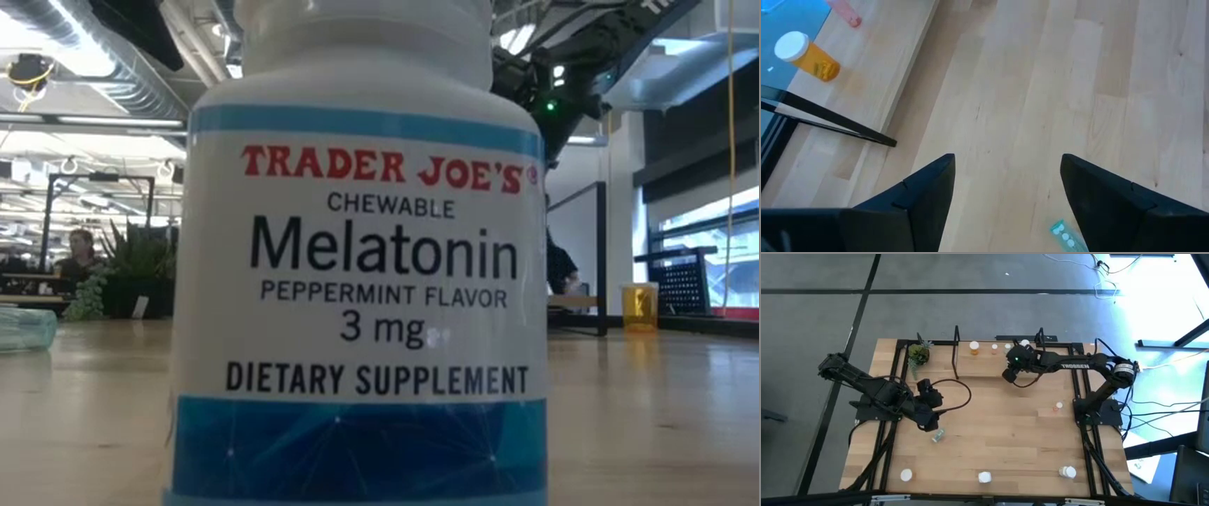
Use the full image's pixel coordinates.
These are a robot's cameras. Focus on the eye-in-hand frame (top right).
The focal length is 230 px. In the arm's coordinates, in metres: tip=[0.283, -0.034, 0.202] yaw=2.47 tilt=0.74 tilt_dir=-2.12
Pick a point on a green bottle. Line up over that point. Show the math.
Green bottle: at (1068, 235)
Spot straight below the gripper: (1013, 201)
Error right in the image ≈ 0.064 m
Error up in the image ≈ -0.041 m
Image right, in the arm's axes = (cos(yaw), sin(yaw)) = (cos(2.47), sin(2.47)) = (-0.783, 0.622)
Image up, in the arm's axes = (-sin(yaw), cos(yaw)) = (-0.622, -0.783)
Move = error right × image right + error up × image up = 0.064 × (-0.783, 0.622) + (-0.041) × (-0.622, -0.783) = (-0.025, 0.072) m
Goal = tip + move = (0.283, -0.034) + (-0.025, 0.072) = (0.258, 0.038) m
Distance to move = √((-0.025)² + 0.072²) = 0.076 m
Lined up to begin with (within 0.02 m)? 0.076 ≥ 0.02, so no
